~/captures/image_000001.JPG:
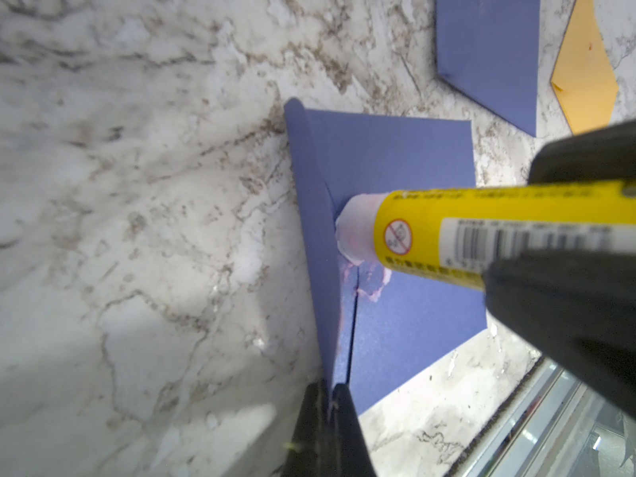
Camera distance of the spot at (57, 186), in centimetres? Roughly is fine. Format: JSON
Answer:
{"answer_cm": 6}
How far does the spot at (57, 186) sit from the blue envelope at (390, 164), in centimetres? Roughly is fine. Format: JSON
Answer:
{"answer_cm": 10}
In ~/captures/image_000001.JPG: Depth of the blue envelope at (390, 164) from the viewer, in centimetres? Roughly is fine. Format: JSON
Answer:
{"answer_cm": 11}
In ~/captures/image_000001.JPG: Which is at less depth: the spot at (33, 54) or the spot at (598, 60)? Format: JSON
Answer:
{"answer": "spot at (33, 54)"}
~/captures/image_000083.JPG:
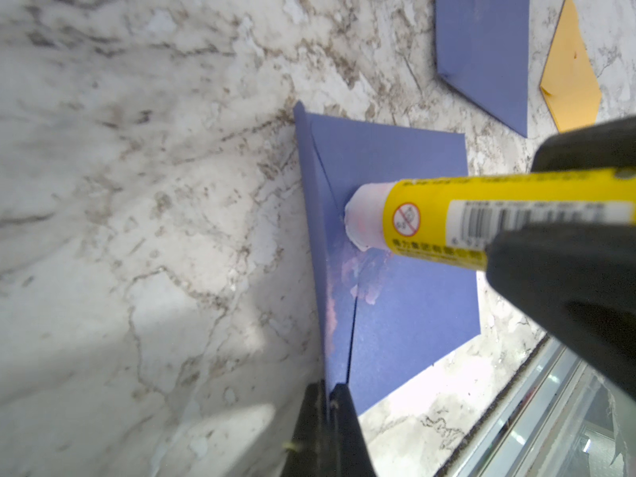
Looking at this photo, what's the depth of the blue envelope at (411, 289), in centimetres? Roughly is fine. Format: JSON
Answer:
{"answer_cm": 12}
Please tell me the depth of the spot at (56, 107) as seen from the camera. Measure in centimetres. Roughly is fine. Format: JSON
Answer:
{"answer_cm": 6}
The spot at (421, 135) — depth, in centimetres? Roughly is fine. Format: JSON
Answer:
{"answer_cm": 12}
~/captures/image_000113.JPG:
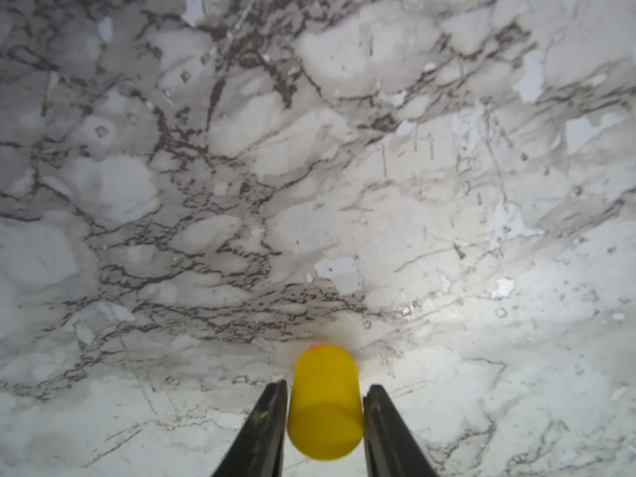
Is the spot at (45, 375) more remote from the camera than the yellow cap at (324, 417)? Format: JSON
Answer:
{"answer": true}
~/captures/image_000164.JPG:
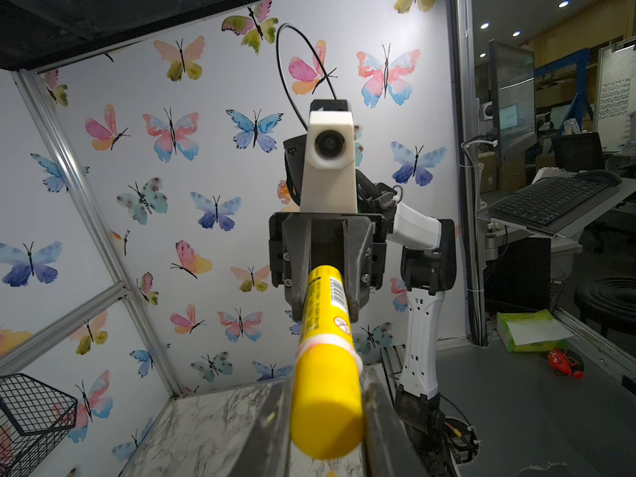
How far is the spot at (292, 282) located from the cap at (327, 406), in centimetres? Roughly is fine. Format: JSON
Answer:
{"answer_cm": 10}
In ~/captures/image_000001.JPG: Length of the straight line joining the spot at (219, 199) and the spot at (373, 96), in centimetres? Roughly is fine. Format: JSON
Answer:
{"answer_cm": 7}
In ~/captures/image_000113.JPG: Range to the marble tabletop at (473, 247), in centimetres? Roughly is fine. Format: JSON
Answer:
{"answer_cm": 9}
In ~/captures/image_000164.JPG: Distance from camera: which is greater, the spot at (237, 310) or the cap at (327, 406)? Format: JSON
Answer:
{"answer": "spot at (237, 310)"}
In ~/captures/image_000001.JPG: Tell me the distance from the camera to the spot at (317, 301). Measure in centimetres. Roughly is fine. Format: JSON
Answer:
{"answer_cm": 9}
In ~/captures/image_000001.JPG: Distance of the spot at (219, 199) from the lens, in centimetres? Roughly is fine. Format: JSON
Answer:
{"answer_cm": 8}
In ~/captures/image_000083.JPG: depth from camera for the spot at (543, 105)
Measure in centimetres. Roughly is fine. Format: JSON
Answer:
{"answer_cm": 21}
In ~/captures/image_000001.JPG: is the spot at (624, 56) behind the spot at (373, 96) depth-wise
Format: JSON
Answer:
{"answer": true}
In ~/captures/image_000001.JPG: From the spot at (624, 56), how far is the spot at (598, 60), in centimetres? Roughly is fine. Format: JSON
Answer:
{"answer_cm": 9}
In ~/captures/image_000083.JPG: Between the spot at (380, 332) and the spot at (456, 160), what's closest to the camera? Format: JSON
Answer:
{"answer": "spot at (380, 332)"}
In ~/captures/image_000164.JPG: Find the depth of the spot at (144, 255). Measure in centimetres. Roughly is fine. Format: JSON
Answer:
{"answer_cm": 81}
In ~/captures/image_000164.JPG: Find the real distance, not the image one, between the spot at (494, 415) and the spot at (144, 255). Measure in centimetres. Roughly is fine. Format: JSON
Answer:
{"answer_cm": 100}
